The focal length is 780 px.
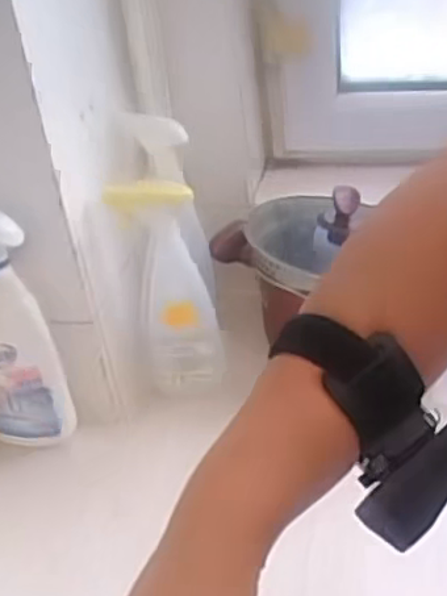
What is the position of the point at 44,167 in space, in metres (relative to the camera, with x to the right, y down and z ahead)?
(-0.176, -0.128, 0.845)

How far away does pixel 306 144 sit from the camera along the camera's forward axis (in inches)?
50.80

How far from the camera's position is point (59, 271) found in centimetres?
87.8

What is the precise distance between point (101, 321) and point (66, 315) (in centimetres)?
3.9

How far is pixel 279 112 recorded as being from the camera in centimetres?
125.7

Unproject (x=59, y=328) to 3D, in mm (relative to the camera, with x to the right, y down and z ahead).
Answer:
(-174, 37, 895)

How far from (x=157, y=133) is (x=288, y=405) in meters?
0.706

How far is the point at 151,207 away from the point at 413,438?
0.615 m

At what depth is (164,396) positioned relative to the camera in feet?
3.148

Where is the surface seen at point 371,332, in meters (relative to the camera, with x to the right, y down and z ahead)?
(0.063, 0.015, 0.323)

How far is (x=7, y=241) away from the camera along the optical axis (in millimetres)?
815

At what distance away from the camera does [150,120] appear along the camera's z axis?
0.955 meters

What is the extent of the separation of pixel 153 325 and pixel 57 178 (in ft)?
0.623

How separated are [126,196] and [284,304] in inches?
8.65

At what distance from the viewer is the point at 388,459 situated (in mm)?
332

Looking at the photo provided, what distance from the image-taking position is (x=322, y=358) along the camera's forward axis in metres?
0.320

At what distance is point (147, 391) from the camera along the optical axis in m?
0.951
